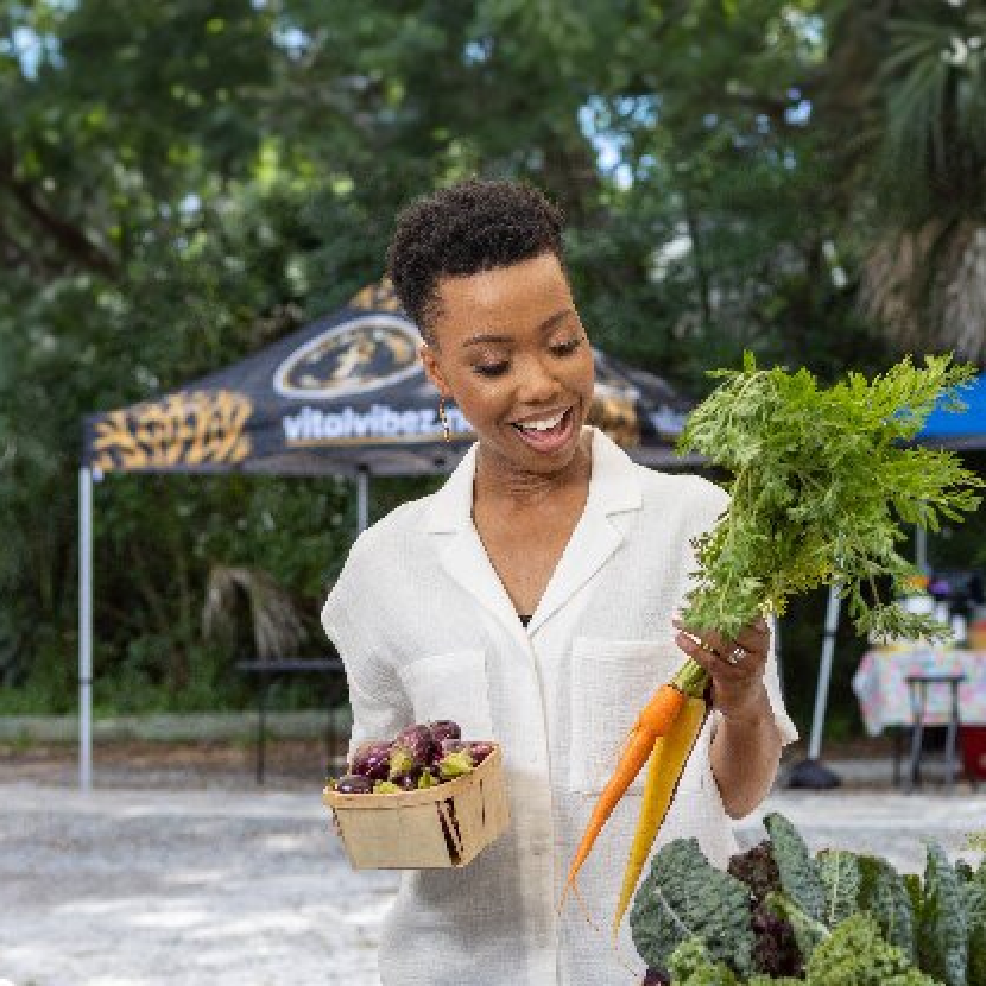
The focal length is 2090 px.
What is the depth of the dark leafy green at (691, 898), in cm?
204.7
